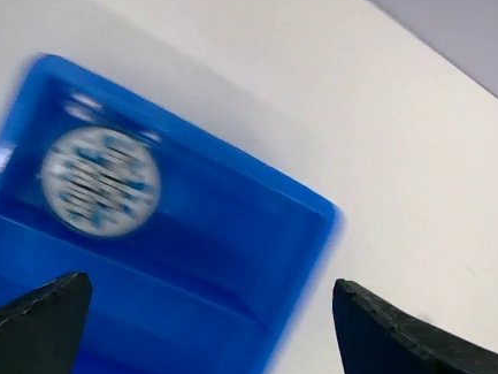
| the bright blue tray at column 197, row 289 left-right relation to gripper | left |
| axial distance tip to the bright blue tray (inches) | 3.9 |
